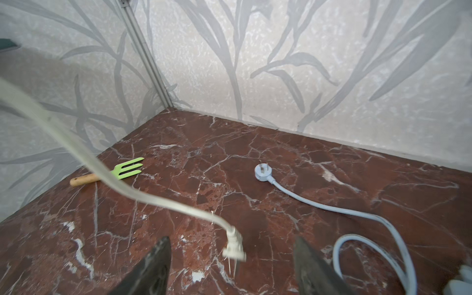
Check the distance from my fingertips to the plug at pixel (234, 249).
Answer: 203 mm
